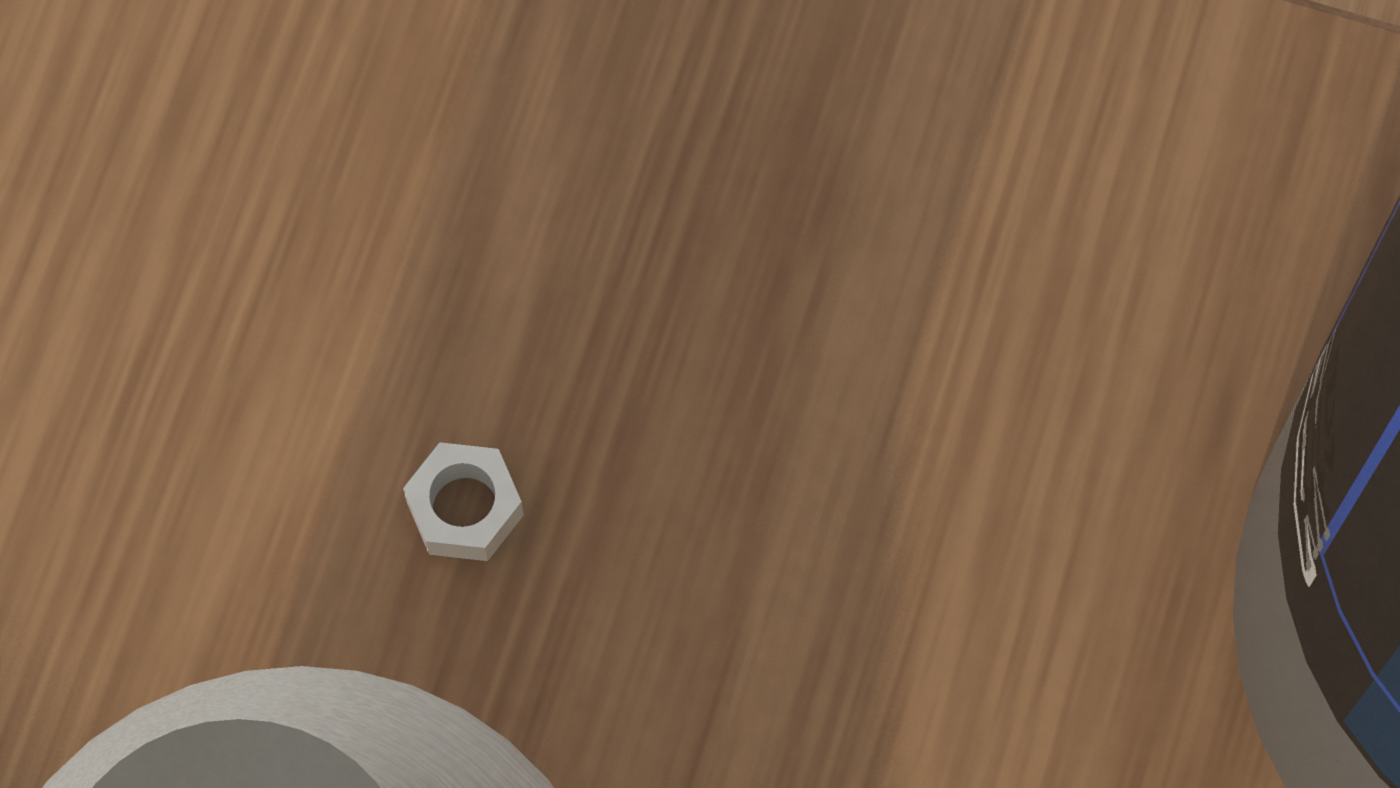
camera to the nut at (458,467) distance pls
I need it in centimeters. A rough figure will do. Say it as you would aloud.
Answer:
forty-nine centimetres
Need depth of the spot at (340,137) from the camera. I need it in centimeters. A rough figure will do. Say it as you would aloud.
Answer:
fifty-one centimetres
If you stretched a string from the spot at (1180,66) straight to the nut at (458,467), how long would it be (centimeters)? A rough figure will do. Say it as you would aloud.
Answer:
eleven centimetres
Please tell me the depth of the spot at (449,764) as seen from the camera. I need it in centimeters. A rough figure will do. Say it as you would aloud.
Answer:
thirty-six centimetres
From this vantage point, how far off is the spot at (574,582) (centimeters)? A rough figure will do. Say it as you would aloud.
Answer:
forty-nine centimetres
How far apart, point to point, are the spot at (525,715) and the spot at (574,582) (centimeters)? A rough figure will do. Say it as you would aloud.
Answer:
two centimetres
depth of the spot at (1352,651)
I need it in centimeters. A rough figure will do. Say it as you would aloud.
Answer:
forty-two centimetres
